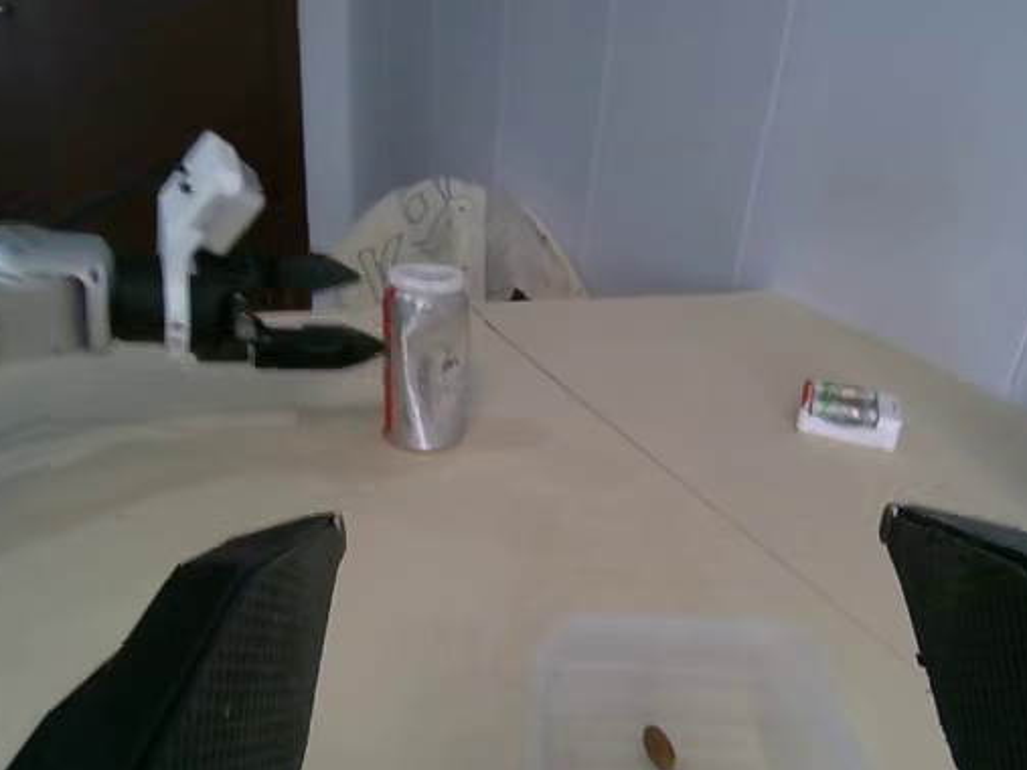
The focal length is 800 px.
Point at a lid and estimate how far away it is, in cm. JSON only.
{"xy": [414, 278], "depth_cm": 45.8}
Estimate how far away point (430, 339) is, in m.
0.469
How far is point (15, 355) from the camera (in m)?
0.414
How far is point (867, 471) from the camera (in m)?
0.546
